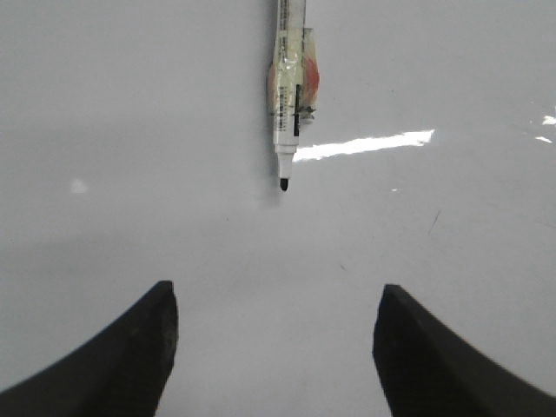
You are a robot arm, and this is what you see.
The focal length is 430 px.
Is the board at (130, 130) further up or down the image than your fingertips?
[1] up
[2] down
1
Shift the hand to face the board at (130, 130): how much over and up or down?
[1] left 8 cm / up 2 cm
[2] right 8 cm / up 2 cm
1
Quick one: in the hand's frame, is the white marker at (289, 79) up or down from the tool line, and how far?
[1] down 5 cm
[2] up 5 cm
2
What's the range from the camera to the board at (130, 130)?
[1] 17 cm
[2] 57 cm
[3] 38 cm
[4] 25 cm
4
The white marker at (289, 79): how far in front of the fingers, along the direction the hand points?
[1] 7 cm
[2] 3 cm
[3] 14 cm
3
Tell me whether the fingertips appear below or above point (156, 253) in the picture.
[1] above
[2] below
2
